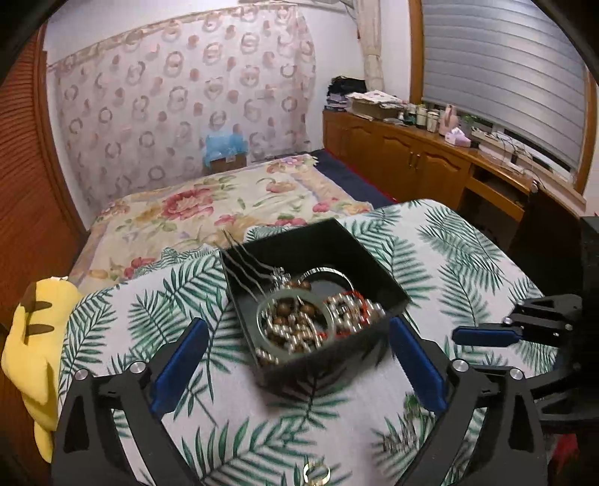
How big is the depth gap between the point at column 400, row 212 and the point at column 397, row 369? It's 18 centimeters farther away.
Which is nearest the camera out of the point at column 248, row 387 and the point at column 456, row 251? The point at column 248, row 387 is in front.
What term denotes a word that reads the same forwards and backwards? Such a word is called a palindrome.
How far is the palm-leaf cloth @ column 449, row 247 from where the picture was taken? Approximately 30 centimeters.
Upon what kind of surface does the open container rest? It rests on a white cloth printed with green palm leaves.
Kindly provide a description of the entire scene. An open black box filled with beads, bangles and other jewelry sits on a white cloth with green fronds, framed by dark gripper parts with blue pads. A yellow plush toy lies at the left, and a bed with floral bedding stands behind the box. Further back are a patterned curtain, wooden cabinets with assorted items on top, and a window covered by a grey blind.
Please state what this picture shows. The picture shows an open black box of jewelry on a leaf-patterned cloth in a bedroom, with parts of a robotic gripper in the foreground.
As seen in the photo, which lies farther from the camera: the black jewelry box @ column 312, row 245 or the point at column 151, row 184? The point at column 151, row 184.
